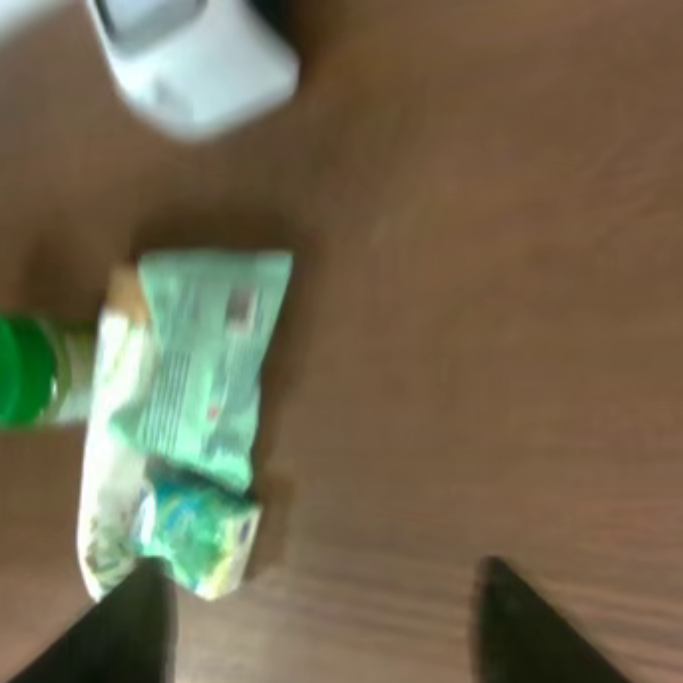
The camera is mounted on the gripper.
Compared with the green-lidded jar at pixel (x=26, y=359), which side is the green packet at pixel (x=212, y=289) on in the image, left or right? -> Right.
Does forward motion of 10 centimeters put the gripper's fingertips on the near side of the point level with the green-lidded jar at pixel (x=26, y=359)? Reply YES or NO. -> YES.
